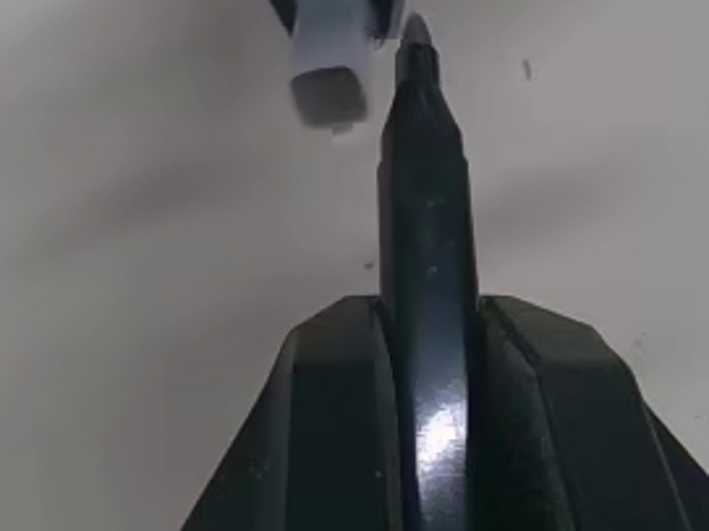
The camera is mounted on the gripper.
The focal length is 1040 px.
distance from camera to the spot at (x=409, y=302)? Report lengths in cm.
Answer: about 9.0 cm
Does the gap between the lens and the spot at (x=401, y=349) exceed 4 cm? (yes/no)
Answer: yes
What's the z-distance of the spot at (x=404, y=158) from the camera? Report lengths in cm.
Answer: about 10.1 cm
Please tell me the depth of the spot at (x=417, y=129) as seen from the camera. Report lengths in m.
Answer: about 0.104 m
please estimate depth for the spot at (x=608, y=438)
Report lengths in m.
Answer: about 0.068 m
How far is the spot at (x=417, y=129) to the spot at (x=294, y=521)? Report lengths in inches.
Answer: about 2.0 in
